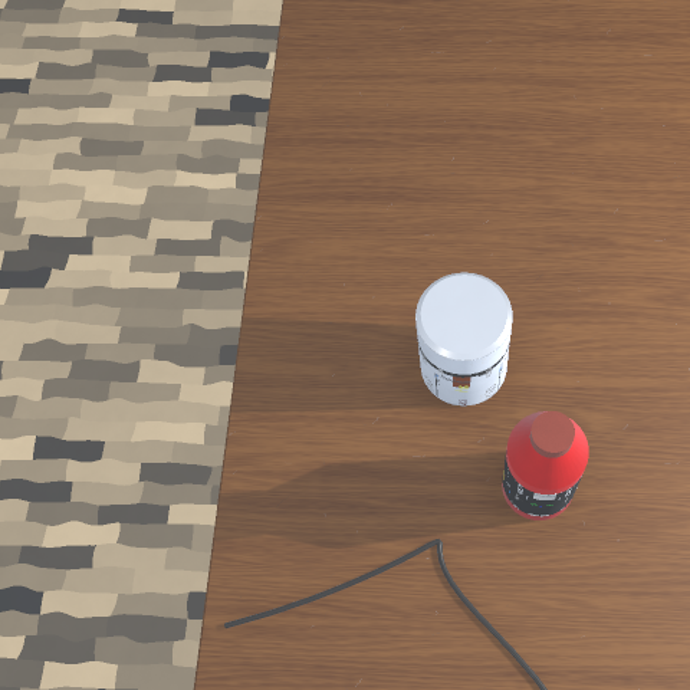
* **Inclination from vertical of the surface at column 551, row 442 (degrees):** 90
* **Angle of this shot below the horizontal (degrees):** 66
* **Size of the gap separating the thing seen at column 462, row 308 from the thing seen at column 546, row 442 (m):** 0.054
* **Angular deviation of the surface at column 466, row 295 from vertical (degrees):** 90
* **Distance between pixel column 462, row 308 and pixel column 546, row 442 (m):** 0.133
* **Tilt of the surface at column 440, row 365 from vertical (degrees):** 0
